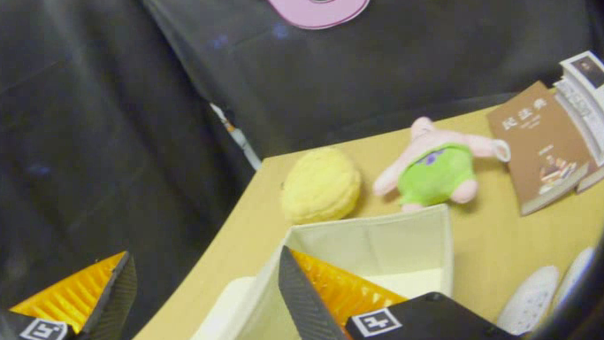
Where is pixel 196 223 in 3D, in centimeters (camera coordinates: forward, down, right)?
(80.2, 18.6, -30.0)

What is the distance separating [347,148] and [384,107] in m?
0.19

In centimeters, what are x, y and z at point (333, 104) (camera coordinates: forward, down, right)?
(85.1, -21.9, 10.2)

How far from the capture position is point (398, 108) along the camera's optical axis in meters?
0.80

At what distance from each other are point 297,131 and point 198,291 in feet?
2.08

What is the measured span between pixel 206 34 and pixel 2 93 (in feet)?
2.09

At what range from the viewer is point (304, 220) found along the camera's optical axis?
21.23 inches

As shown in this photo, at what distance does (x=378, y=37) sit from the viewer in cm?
68.0

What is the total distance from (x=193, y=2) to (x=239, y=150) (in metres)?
0.60

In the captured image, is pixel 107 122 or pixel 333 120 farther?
pixel 333 120

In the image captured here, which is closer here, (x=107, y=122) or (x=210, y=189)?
(x=107, y=122)

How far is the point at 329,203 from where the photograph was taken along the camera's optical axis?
512mm

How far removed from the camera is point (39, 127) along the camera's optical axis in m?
0.45

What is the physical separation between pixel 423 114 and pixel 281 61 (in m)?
0.45

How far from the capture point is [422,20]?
1.996 ft

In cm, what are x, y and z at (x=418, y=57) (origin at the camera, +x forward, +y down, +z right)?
(68.4, -32.1, 33.8)

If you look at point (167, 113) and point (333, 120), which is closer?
point (167, 113)

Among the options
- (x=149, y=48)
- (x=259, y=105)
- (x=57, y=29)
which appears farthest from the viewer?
(x=259, y=105)

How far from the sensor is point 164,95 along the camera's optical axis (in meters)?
0.76

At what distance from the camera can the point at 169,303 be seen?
1.737 feet

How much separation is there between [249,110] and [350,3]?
50.8cm

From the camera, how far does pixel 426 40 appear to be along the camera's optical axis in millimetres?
643

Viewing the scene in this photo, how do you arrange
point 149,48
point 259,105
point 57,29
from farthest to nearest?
point 259,105 → point 149,48 → point 57,29
